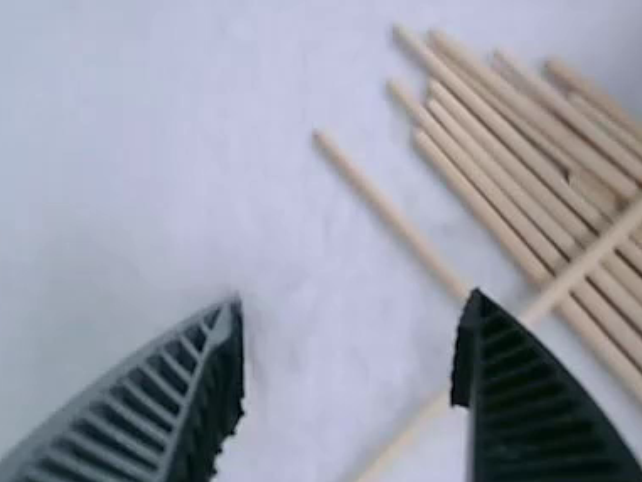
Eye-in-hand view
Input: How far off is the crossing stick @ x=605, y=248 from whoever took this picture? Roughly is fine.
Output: About 241 millimeters
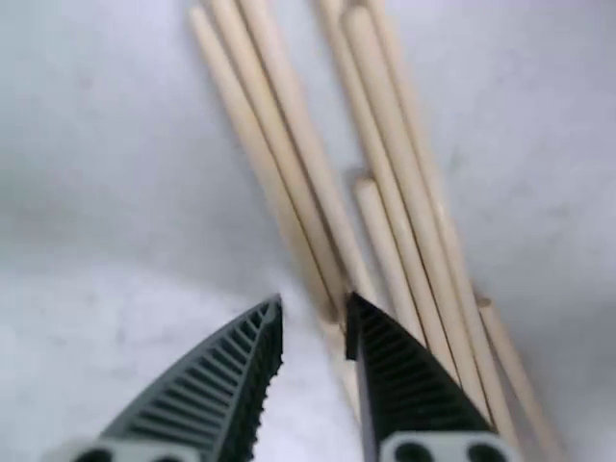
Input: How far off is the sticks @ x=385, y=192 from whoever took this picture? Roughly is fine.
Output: About 112 millimeters
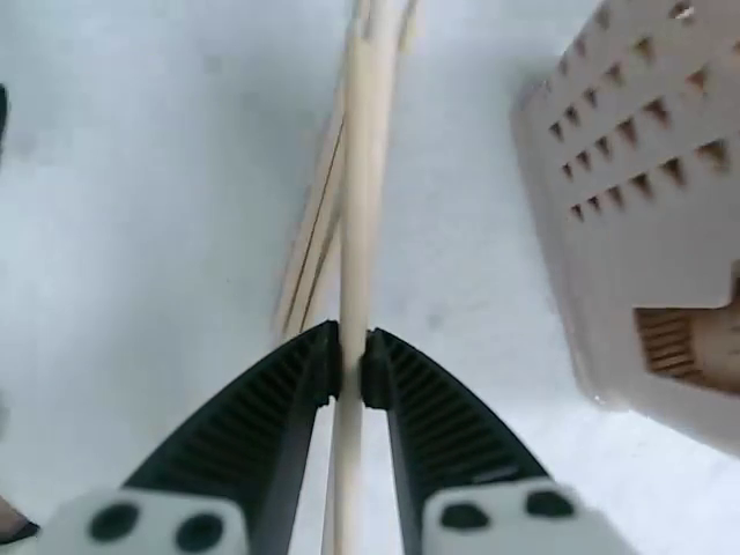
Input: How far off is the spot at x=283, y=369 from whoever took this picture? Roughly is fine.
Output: About 116 millimeters
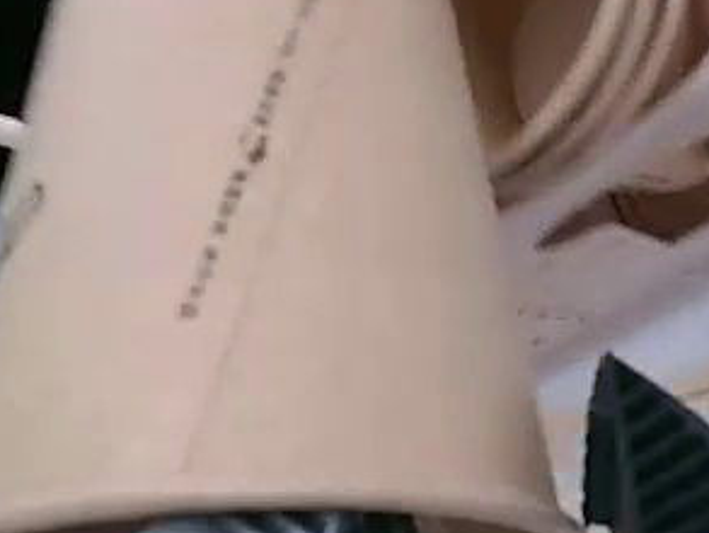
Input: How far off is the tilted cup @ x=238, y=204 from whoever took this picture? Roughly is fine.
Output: About 113 millimeters
